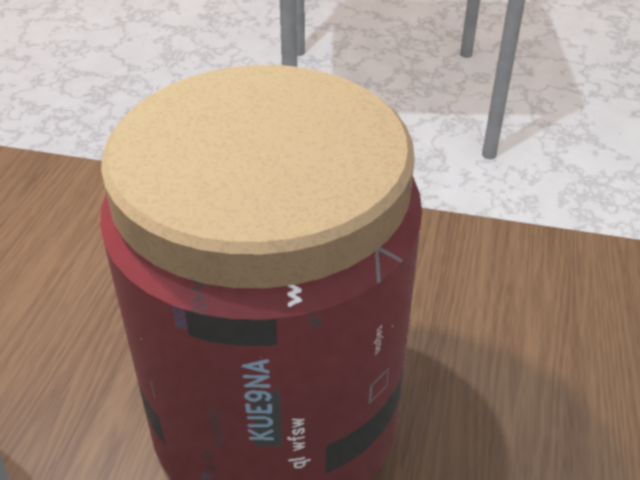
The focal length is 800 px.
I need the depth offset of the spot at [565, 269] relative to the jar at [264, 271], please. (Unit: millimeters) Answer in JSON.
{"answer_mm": 164}
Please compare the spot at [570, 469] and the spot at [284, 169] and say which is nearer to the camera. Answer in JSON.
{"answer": "spot at [284, 169]"}
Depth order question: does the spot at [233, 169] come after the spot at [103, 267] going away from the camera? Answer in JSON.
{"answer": false}
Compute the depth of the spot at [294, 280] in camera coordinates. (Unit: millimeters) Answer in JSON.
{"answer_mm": 189}
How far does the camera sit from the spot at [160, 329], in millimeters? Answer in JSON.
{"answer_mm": 205}
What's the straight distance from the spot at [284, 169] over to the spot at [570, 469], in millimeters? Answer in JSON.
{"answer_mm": 156}
